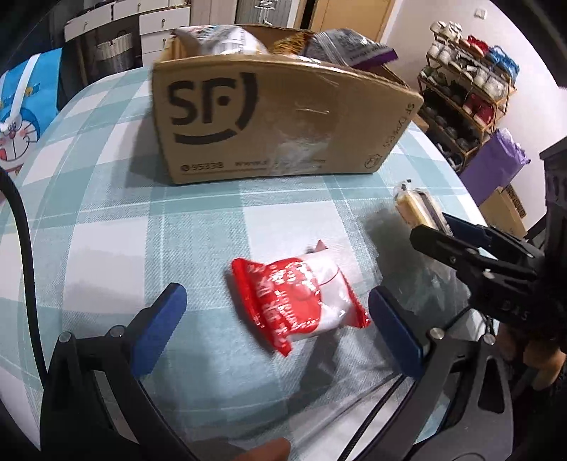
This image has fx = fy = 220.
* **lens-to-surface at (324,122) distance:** 138 mm
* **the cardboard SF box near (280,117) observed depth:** 128 mm
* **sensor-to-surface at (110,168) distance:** 160 mm
